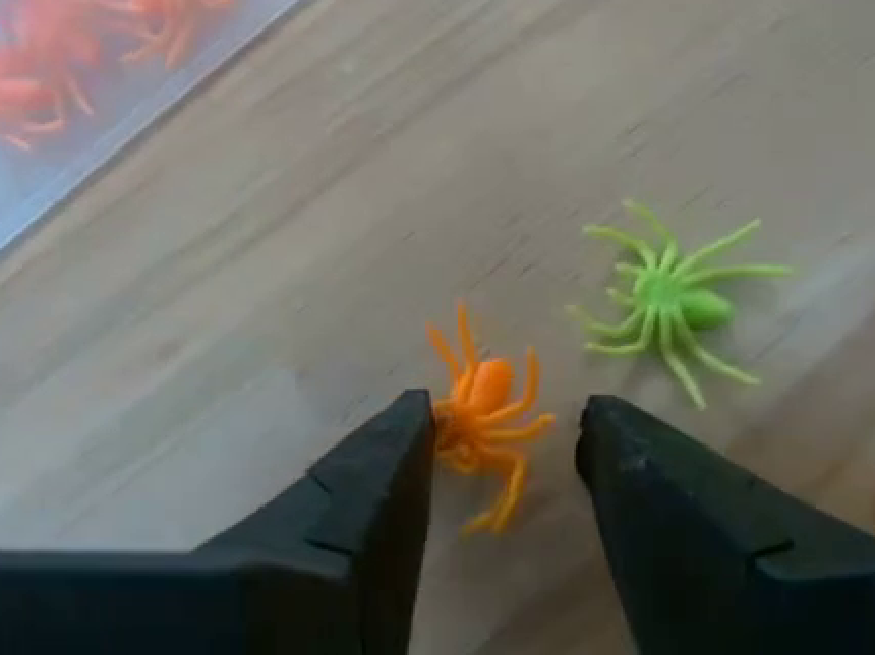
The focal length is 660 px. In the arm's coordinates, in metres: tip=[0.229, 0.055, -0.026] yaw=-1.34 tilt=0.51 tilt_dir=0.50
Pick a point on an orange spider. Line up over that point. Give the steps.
Orange spider: at (489, 407)
Where the gripper would land: (523, 426)
Offset right in the image: about -0.006 m
Offset up in the image: about 0.002 m
Image right, in the arm's axes = (cos(yaw), sin(yaw)) = (cos(-1.34), sin(-1.34)) = (0.229, -0.973)
Image up, in the arm's axes = (-sin(yaw), cos(yaw)) = (0.973, 0.229)
Move = offset right * image right + offset up * image up = -0.006 * (0.229, -0.973) + 0.002 * (0.973, 0.229) = (0.001, 0.006) m
Goal = tip + move = (0.229, 0.055) + (0.001, 0.006) = (0.230, 0.061) m
Distance to move = sqrt(0.001^2 + 0.006^2) = 0.006 m
Lined up already (within 0.02 m)? 0.006 < 0.02, so yes
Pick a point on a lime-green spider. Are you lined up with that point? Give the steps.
Lime-green spider: at (672, 306)
Where the gripper would land: (523, 426)
Offset right in the image: about 0.024 m
Offset up in the image: about 0.019 m
Image right, in the arm's axes = (cos(yaw), sin(yaw)) = (cos(-1.34), sin(-1.34)) = (0.229, -0.973)
Image up, in the arm's axes = (-sin(yaw), cos(yaw)) = (0.973, 0.229)
Move = offset right * image right + offset up * image up = 0.024 * (0.229, -0.973) + 0.019 * (0.973, 0.229) = (0.024, -0.019) m
Goal = tip + move = (0.229, 0.055) + (0.024, -0.019) = (0.253, 0.036) m
Distance to move = sqrt(0.024^2 + (-0.019)^2) = 0.031 m
Lined up (within 0.02 m)? 0.031 >= 0.02, so no
